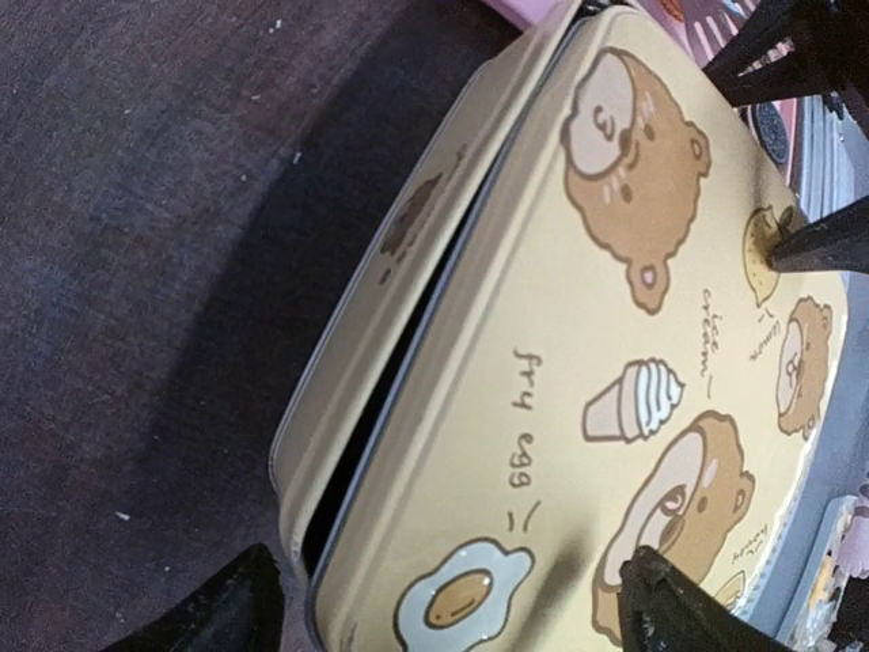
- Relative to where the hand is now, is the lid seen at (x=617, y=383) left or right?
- right
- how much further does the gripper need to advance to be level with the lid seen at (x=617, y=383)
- 25 millimeters
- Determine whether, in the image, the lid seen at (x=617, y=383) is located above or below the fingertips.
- above
